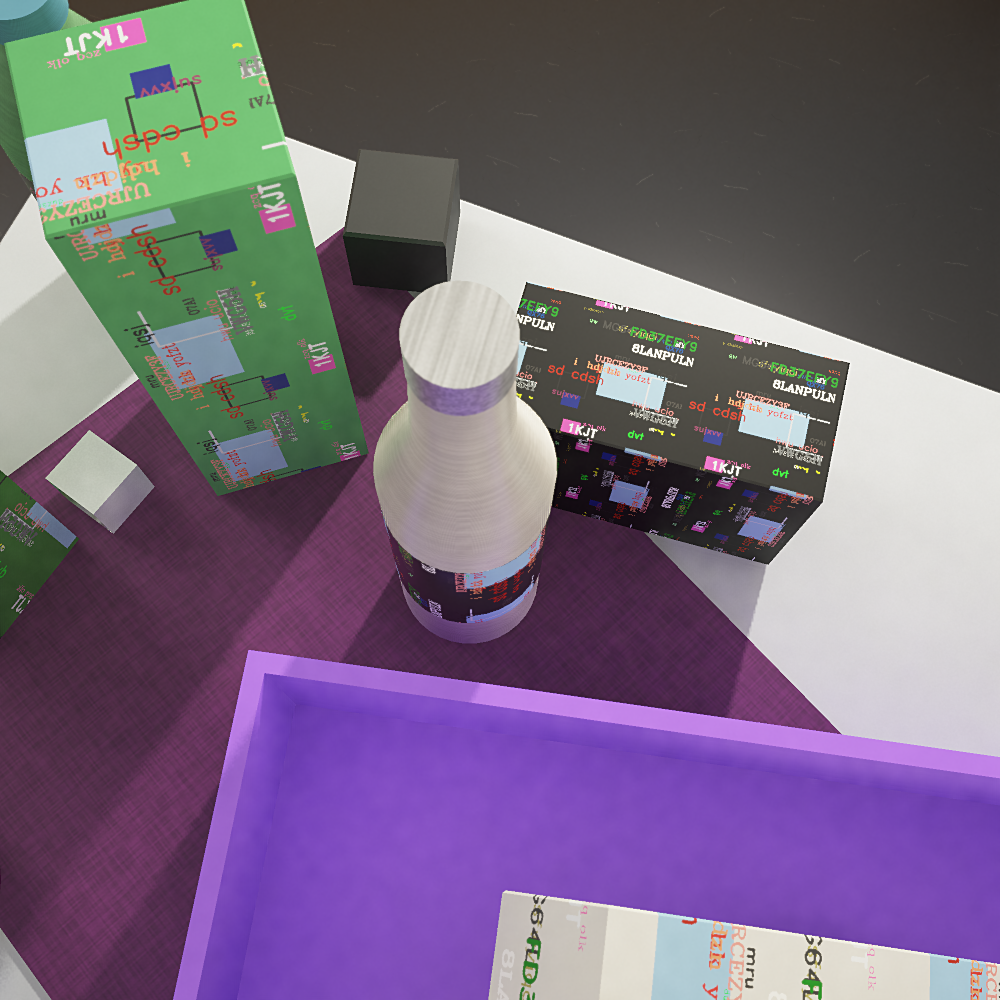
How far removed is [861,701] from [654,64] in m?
1.116

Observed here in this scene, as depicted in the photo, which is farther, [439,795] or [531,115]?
[531,115]

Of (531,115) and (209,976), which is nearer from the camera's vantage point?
(209,976)

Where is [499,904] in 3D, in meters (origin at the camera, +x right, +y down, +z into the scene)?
(0.000, 0.162, 0.455)

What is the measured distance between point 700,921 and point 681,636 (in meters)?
0.170

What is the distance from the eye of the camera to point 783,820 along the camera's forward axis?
46.7 cm

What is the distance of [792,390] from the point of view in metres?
0.437

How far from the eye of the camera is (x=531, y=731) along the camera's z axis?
0.458 meters

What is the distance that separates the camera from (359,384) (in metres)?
0.531

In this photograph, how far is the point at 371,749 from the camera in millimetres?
474

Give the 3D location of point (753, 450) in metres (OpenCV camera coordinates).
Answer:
(0.096, -0.019, 0.429)

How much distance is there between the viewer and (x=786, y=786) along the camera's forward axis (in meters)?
0.471

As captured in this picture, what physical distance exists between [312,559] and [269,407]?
0.085m

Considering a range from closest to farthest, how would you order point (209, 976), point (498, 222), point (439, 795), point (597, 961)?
point (597, 961), point (209, 976), point (439, 795), point (498, 222)

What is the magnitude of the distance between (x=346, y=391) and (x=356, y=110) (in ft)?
3.381

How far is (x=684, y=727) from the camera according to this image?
40.7cm

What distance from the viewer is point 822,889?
0.458 metres
